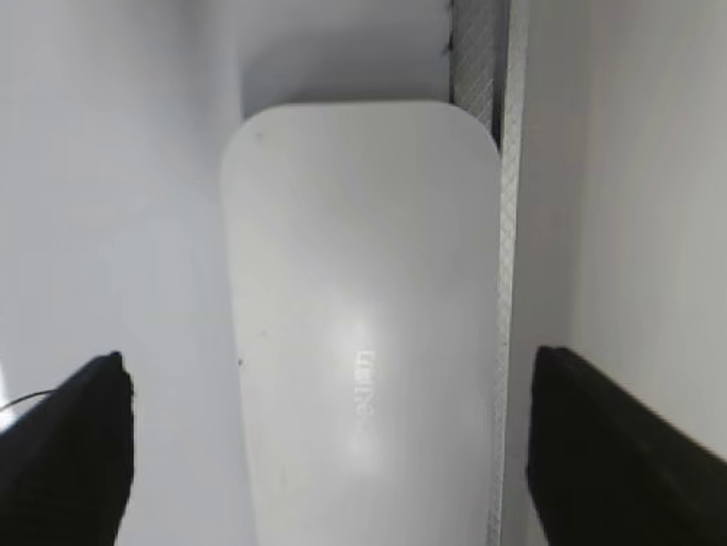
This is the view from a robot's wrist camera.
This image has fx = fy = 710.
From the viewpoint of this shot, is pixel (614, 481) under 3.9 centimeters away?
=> no
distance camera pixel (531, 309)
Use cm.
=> ~20.5 centimeters
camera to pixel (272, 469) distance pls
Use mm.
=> ~218 millimeters
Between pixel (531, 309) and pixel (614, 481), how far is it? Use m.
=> ~0.112 meters
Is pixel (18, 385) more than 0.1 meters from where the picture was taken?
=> yes
